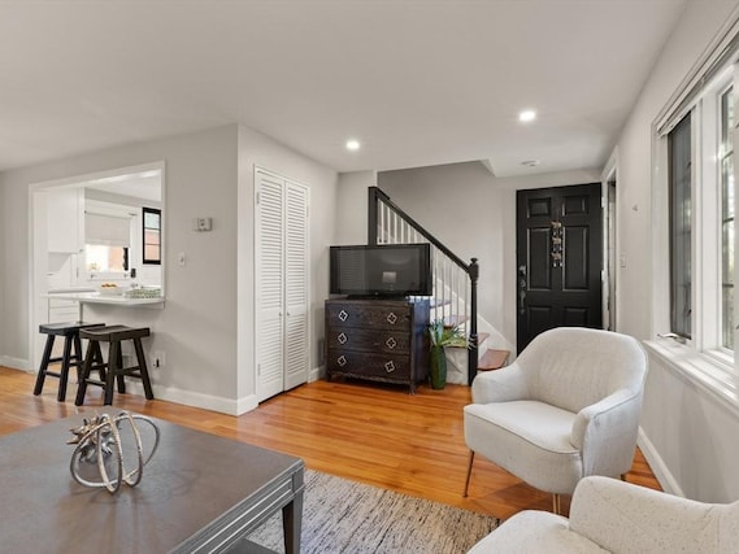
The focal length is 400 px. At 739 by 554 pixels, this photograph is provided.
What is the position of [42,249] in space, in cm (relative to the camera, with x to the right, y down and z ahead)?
(-371, -31, 459)

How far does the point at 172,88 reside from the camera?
8.38 ft

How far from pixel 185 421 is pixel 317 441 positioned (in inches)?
43.3

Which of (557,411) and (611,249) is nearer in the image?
(557,411)

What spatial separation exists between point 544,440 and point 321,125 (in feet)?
8.63

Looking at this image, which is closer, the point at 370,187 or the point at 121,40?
the point at 121,40

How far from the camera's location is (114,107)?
2.84 m

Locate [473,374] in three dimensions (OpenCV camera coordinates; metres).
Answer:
(1.03, 0.97, 4.01)

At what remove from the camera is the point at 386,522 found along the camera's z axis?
180 cm

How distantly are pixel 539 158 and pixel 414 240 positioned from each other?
5.14 ft

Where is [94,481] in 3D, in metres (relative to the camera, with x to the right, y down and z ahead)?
(-0.87, 0.65, 1.28)

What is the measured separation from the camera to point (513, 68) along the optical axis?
228 cm

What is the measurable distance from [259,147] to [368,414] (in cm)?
238

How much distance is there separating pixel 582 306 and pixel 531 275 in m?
0.64

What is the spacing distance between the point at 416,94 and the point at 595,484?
2343 millimetres

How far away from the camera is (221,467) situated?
1380mm

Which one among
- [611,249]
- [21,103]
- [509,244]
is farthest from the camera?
[509,244]

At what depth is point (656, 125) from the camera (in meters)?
2.24

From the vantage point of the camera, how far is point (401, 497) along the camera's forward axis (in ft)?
6.57

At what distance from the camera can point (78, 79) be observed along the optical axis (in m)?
2.46

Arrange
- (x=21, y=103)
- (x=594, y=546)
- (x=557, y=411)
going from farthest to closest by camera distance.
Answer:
1. (x=21, y=103)
2. (x=557, y=411)
3. (x=594, y=546)

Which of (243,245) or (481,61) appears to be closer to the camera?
(481,61)

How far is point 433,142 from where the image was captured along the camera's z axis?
356cm
